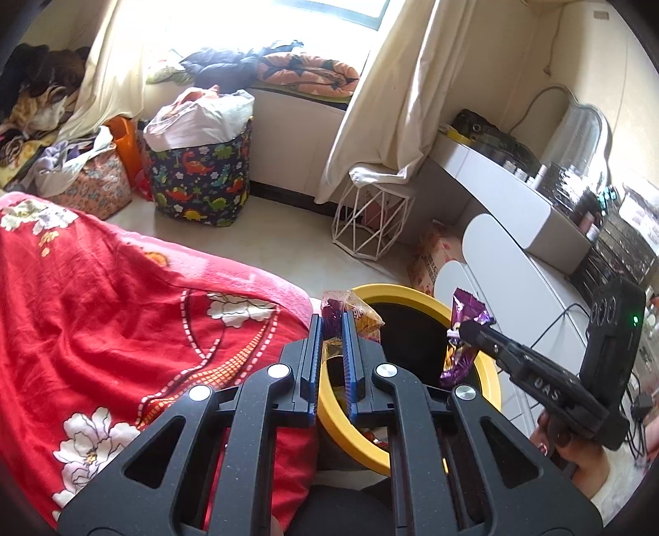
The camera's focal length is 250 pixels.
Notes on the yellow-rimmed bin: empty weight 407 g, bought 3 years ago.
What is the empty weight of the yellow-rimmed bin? 407 g
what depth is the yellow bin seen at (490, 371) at It's 282 millimetres away.
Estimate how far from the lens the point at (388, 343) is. 392 millimetres, roughly.
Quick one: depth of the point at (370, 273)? 1251 millimetres.
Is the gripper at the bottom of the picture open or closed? The gripper is slightly open, with a narrow gap between its two jaws.
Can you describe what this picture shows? A black gripper reaches over a yellow-rimmed bin beside a red floral bed, while a second hand-held gripper on the right holds a purple wrapper near a white vanity, with cloth bags and a window behind.
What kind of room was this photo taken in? It looks like a bedroom, with a bed, a vanity table and a curtained window.
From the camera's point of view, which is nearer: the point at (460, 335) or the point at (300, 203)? The point at (460, 335) is nearer the lens.
